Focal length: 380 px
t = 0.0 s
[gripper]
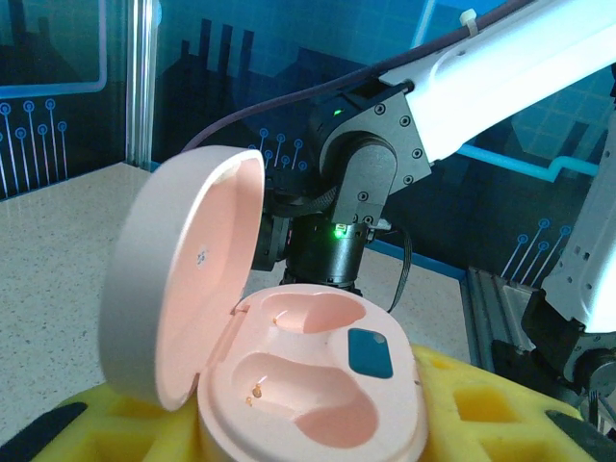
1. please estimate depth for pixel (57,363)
Around 346 mm.
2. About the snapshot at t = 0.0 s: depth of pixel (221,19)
Depth: 670 mm.
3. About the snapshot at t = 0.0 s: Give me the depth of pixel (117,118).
747 mm.
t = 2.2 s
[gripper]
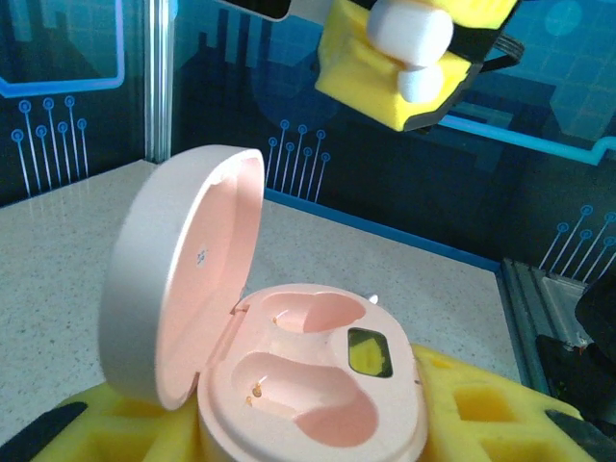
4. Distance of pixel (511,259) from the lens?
Somewhere near 671 mm.
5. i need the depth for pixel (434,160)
I'd estimate 646 mm.
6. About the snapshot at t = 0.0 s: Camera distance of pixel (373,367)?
I'd say 69 mm.
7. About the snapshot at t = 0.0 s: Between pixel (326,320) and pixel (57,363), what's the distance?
Just about 362 mm.
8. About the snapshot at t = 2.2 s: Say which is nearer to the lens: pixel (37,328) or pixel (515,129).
Pixel (37,328) is nearer the lens.
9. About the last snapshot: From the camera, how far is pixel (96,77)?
Roughly 624 mm.
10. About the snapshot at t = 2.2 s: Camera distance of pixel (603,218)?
The depth is 598 mm.
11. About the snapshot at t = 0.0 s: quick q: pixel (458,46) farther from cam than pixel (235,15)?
No.
